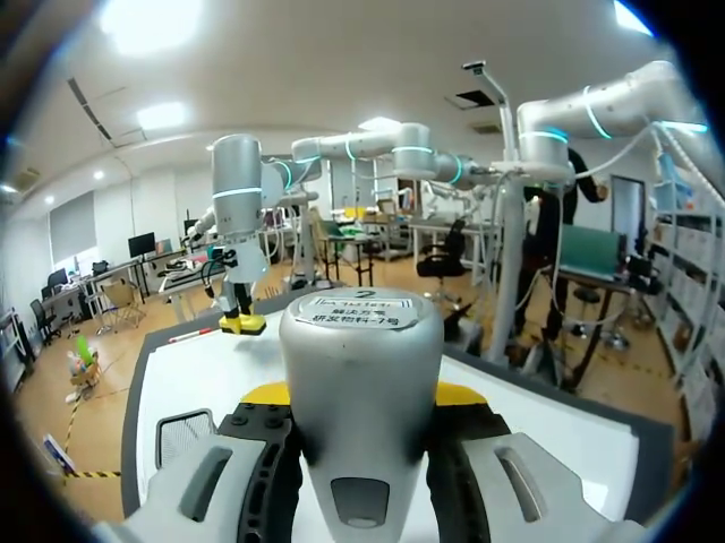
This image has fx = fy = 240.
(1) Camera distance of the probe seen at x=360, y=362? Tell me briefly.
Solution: Along the camera's viewing axis, the probe seen at x=360, y=362 is 2.2 inches out.
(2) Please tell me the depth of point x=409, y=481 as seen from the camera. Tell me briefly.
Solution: The range from the camera to point x=409, y=481 is 2.8 inches.
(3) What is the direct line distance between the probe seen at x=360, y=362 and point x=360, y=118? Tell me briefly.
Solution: The segment joining the probe seen at x=360, y=362 and point x=360, y=118 has a length of 168.8 inches.
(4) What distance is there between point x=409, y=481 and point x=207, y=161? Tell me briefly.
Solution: A straight line from point x=409, y=481 to point x=207, y=161 would be 218.4 inches long.
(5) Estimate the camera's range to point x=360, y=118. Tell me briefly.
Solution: Along the camera's viewing axis, point x=360, y=118 is 132.3 inches out.
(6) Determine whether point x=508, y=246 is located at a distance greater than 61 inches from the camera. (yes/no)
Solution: No
